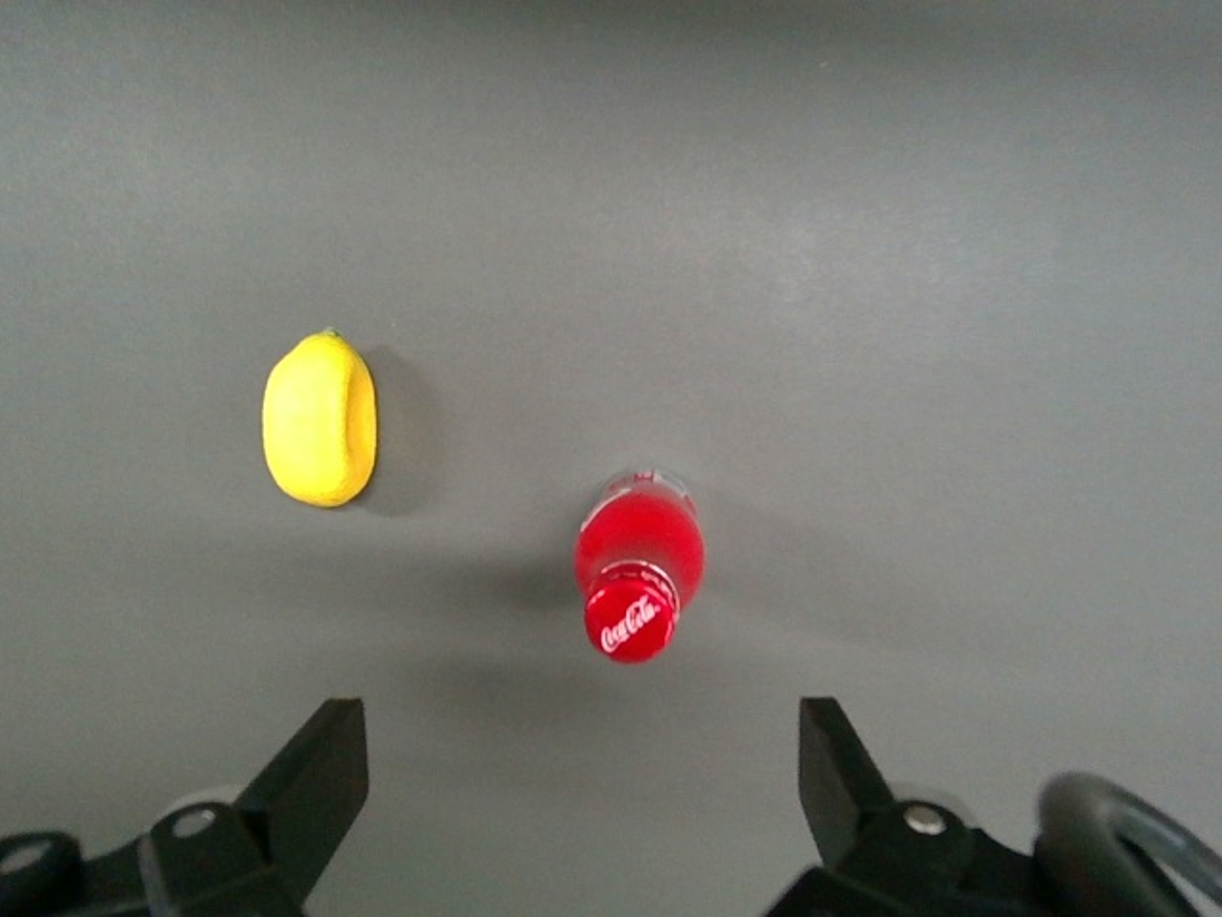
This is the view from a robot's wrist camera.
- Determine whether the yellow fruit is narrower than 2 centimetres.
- No.
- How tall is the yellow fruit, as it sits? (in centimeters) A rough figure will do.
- 5 centimetres.
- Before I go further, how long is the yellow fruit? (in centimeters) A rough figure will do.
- 8 centimetres.
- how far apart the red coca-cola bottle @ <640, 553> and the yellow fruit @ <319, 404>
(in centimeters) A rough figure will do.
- 19 centimetres.
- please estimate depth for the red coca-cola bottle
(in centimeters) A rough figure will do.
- 23 centimetres.
